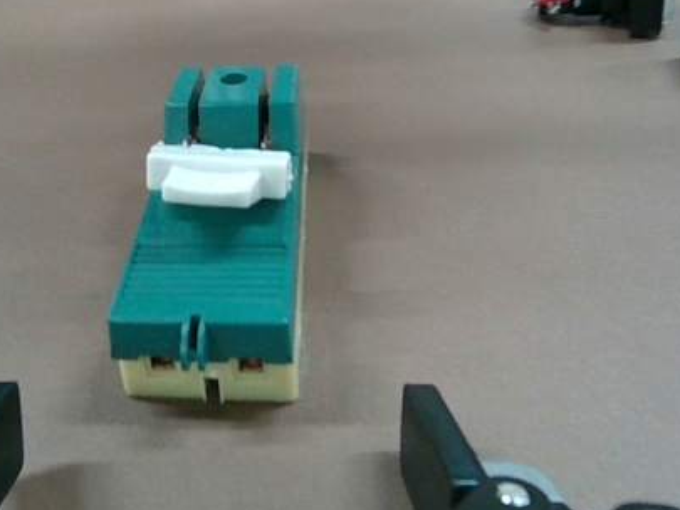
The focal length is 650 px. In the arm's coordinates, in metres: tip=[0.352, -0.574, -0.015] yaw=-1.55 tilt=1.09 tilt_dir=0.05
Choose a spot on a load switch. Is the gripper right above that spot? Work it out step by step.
Load switch: at (212, 237)
Spot straight below the gripper: (209, 422)
Offset right in the picture ≈ 0.003 m
Offset up in the picture ≈ 0.031 m
Picture right, in the arm's axes = (cos(yaw), sin(yaw)) = (cos(-1.55), sin(-1.55)) = (0.021, -1.000)
Picture up, in the arm's axes = (-sin(yaw), cos(yaw)) = (1.000, 0.021)
Move = offset right × picture right + offset up × picture up = 0.003 × (0.021, -1.000) + 0.031 × (1.000, 0.021) = (0.031, -0.002) m
New position = tip + move = (0.352, -0.574) + (0.031, -0.002) = (0.383, -0.576) m
Length of the move = √(0.031² + (-0.002)²) = 0.031 m
Lined up (within 0.02 m)? 0.031 ≥ 0.02, so no
